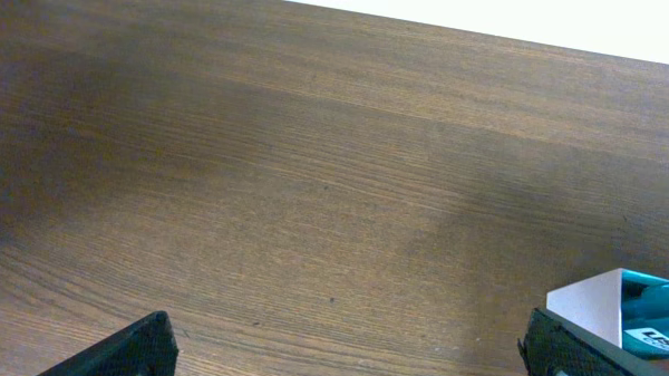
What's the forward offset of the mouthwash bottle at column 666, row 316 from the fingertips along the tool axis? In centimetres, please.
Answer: 8.6
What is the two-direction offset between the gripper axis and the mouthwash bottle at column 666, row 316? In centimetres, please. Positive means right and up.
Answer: +18.1, -7.8
